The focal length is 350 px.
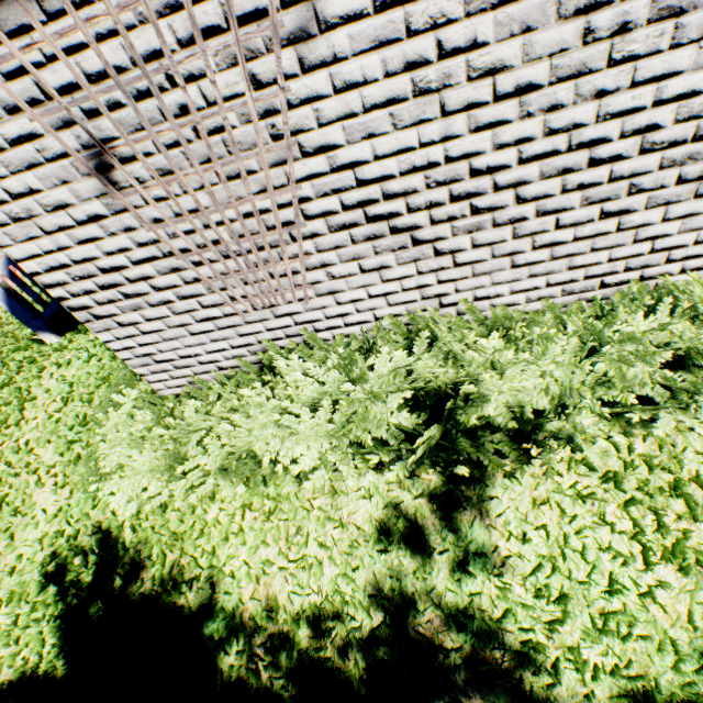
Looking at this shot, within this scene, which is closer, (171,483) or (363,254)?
(363,254)

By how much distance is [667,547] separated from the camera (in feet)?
7.50

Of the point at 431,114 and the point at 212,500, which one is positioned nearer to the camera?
the point at 431,114

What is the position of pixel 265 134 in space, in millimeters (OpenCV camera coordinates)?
(-461, -1161, 1881)

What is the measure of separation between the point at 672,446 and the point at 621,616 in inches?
47.4

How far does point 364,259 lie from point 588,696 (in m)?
3.06

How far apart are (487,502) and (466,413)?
0.87m

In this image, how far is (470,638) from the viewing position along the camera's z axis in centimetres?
239

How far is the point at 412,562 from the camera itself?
2.67 metres

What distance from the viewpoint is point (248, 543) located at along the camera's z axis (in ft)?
10.0

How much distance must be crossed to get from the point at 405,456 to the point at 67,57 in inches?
113

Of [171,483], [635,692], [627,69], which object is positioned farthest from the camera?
[171,483]

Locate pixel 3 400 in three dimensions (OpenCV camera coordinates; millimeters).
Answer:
(-5324, 749, 5383)

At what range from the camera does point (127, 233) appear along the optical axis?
229 centimetres

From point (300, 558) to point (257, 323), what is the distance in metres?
1.93

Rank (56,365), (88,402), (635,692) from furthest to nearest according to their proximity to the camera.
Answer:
(56,365)
(88,402)
(635,692)

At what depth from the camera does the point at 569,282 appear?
2.55m

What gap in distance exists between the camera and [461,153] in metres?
1.94

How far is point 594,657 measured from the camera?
7.32 ft

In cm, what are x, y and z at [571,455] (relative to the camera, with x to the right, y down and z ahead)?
(166, 78, 265)

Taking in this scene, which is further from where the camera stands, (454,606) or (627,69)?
(454,606)

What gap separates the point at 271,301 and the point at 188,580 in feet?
8.41

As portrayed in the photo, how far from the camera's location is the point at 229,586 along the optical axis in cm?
300
